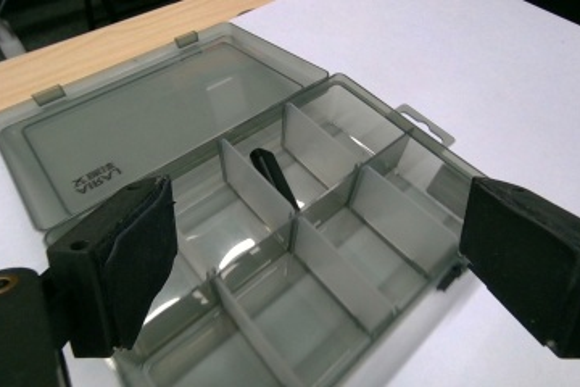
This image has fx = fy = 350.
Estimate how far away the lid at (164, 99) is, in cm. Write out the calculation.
True span: about 19.8 cm
Edges: (14, 175), (273, 45)
Span in pixels = sqrt((273 - 14)^2 + (175 - 45)^2) = 290 px
Depth = focal length * true span / span in pixels = 350 * 19.8 / 290 = 23.9 cm
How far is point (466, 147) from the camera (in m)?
0.26
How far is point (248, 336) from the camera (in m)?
0.16
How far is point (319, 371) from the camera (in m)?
0.17
